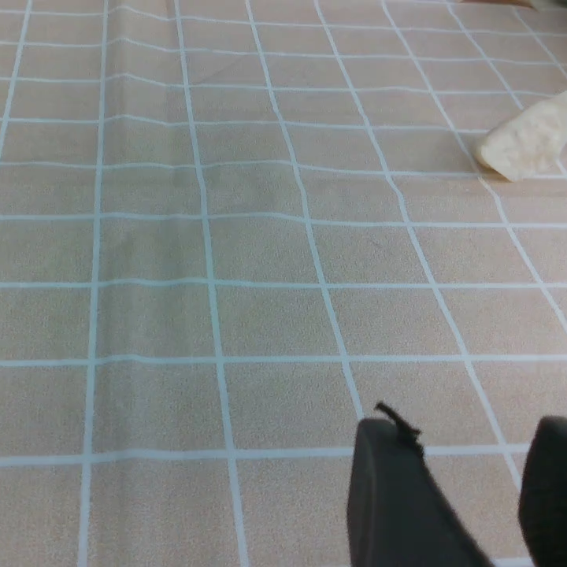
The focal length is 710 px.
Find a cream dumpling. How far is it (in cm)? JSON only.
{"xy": [528, 140], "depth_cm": 37.3}
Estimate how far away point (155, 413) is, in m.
0.244
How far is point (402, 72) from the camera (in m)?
0.427
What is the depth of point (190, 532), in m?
0.216
